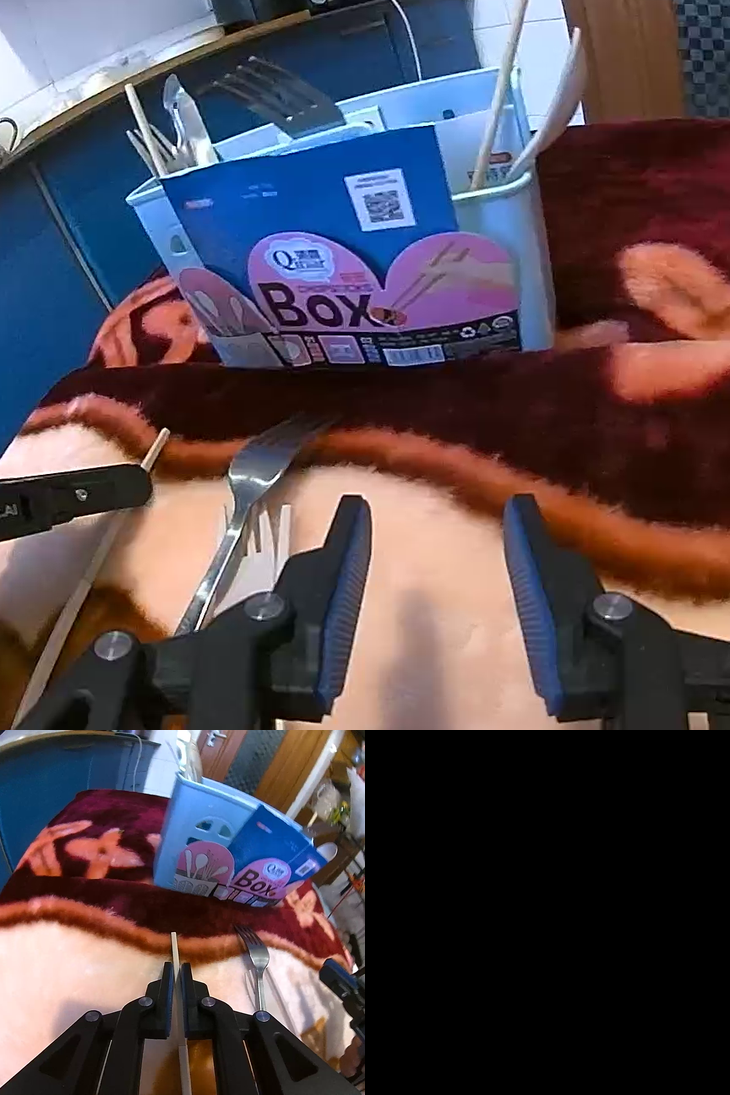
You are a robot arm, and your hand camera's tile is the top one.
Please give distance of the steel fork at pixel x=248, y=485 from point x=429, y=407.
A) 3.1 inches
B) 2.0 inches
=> A
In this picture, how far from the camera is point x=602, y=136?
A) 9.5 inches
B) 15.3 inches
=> B
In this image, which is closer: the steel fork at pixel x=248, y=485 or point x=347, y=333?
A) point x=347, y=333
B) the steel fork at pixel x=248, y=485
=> B
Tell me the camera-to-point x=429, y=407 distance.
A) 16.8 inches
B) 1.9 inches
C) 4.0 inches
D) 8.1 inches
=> D
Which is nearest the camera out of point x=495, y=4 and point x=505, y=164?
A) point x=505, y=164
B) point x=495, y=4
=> A
